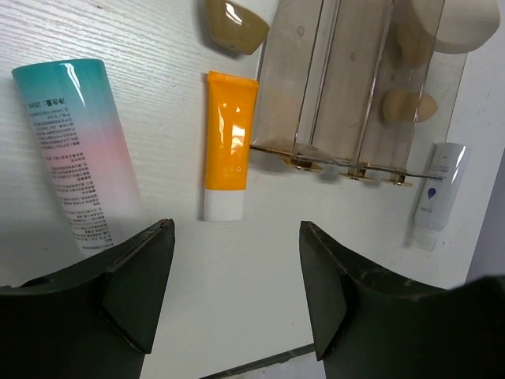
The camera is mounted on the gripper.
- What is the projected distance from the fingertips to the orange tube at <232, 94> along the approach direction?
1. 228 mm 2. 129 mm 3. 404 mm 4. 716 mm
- 2
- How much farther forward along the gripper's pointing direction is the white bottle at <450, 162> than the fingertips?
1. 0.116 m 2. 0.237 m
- 2
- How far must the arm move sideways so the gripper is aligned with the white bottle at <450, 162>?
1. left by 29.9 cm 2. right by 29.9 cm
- 2
